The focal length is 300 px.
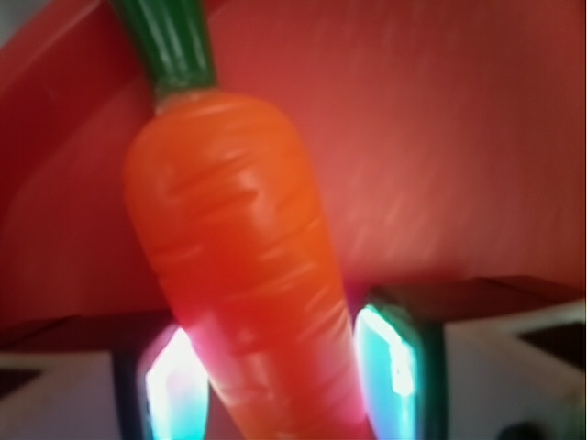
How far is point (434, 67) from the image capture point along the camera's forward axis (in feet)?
0.24

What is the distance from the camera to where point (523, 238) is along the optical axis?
7.7 cm

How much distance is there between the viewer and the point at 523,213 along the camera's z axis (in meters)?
0.08

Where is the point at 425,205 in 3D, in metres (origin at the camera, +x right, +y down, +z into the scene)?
(0.038, -0.005, 0.077)

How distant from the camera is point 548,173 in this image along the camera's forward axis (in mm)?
76

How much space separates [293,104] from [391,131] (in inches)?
0.99

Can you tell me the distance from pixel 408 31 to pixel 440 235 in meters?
0.05

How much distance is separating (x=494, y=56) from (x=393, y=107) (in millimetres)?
32

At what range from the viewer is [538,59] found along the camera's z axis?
0.240 ft

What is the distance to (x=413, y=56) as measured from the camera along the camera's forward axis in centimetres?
7.3

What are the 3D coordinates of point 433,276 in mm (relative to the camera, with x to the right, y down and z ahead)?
(40, 14, 78)

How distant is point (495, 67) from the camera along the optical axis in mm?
74

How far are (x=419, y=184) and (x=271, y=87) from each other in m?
0.04

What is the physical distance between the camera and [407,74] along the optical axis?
0.241ft

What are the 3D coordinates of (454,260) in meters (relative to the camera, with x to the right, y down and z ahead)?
(0.046, 0.010, 0.077)

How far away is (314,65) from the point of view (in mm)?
73

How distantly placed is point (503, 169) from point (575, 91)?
0.109 ft
